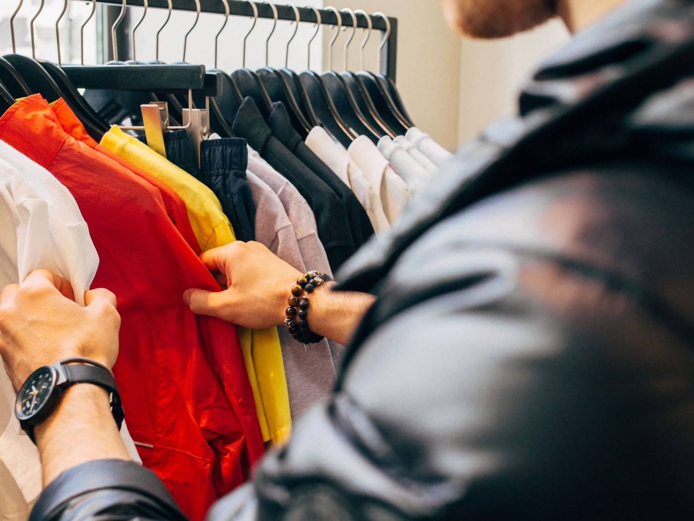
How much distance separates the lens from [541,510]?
27cm

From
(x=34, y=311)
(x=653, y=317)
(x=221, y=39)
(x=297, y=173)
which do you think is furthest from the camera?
(x=221, y=39)

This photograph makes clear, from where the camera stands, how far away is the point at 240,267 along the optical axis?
897 millimetres

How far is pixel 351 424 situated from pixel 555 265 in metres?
0.11

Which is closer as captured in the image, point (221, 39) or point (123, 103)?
point (123, 103)

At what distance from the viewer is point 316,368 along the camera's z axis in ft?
3.28

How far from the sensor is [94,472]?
1.63 ft

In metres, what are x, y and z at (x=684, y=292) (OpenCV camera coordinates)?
(0.13, 0.01, 0.26)

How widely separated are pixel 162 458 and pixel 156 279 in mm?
235

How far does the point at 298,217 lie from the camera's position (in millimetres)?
1001

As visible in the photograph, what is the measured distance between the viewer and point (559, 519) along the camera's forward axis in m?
0.27

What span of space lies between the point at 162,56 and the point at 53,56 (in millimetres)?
343

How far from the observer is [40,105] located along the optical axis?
853 millimetres

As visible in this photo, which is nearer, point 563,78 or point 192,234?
point 563,78

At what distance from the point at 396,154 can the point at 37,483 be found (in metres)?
0.81

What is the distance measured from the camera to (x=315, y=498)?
12.1 inches

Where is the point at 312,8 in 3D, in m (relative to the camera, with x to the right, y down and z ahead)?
(-0.07, -0.52, 1.39)

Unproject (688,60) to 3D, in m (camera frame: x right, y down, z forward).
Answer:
(0.14, -0.08, 0.27)

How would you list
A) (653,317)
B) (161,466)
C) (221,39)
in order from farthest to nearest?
(221,39), (161,466), (653,317)

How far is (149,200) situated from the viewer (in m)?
0.83

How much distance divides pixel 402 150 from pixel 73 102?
0.59m

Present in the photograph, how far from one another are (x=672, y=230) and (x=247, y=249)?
0.70 m

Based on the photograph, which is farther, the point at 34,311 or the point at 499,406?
the point at 34,311
